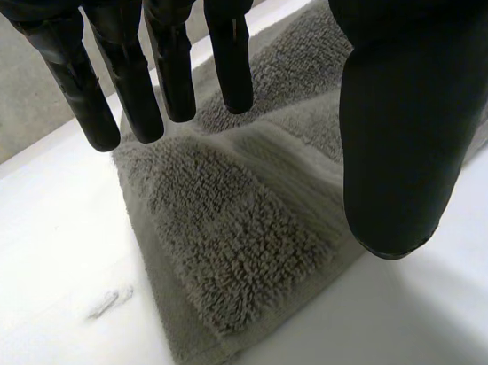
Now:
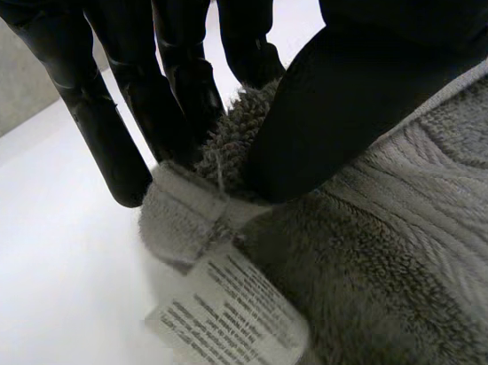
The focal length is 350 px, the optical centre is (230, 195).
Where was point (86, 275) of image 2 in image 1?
[52, 249]
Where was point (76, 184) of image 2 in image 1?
[62, 183]
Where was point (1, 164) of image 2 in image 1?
[8, 176]
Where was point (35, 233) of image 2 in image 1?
[20, 223]
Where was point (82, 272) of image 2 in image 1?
[50, 247]
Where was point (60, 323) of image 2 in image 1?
[22, 287]
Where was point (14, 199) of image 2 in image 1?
[11, 201]
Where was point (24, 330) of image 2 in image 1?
out of view
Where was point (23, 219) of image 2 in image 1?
[14, 214]
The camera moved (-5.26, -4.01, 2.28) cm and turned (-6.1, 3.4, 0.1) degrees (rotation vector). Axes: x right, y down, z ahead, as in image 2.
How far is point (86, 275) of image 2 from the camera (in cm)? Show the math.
Same point in image 1: (52, 249)
Lens distortion: small
With the camera's turn undone = (52, 249) rotated by (6.1, -3.4, -0.1) degrees = (27, 213)
Shift in y = 213 − 275 = -62 px
Pixels from centre = 213 − 195 = 18 px
Depth = (focal length × move down − pixels from centre × move ahead) ÷ shift = (350 × (-4.01) − 18 × 2.28) ÷ (-62) = (-1403.5 − 41.04) ÷ (-62) = -1444.54 ÷ (-62) = 23.3 cm
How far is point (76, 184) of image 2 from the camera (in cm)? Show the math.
Same point in image 1: (62, 183)
Lens distortion: small
With the camera's turn undone = (62, 183) rotated by (6.1, -3.4, -0.1) degrees = (34, 145)
Shift in x = 34 − 76 = -42 px
Pixels from centre = 34 − 230 = -196 px
Depth = (focal length × move right − pixels from centre × move ahead) ÷ shift = (350 × (-5.26) − (-196) × 2.28) ÷ (-42) = (-1841 − (-446.88)) ÷ (-42) = -1394.12 ÷ (-42) = 33.2 cm
